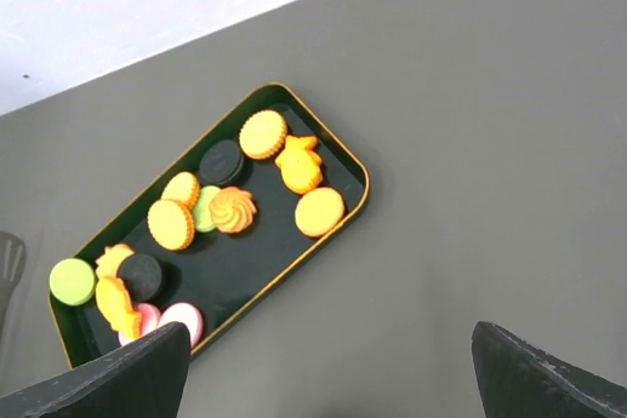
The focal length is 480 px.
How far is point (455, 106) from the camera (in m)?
0.390
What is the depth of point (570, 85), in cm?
35.8
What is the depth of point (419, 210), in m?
0.371
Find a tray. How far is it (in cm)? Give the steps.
Pixel: (224, 273)
Edge pixels: (165, 281), (329, 130)
Span in pixels = sqrt((329 - 165)^2 + (281 - 130)^2) = 223 px
True span ≈ 20.4 cm
Distance from the camera = focal length * true span / span in pixels = 480 * 20.4 / 223 = 43.9 cm
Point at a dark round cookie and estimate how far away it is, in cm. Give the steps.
Pixel: (222, 166)
Edge pixels: (208, 183), (237, 144)
Span in pixels = sqrt((237 - 208)^2 + (183 - 144)^2) = 49 px
True span ≈ 4.6 cm
Distance from the camera = focal length * true span / span in pixels = 480 * 4.6 / 49 = 45.1 cm
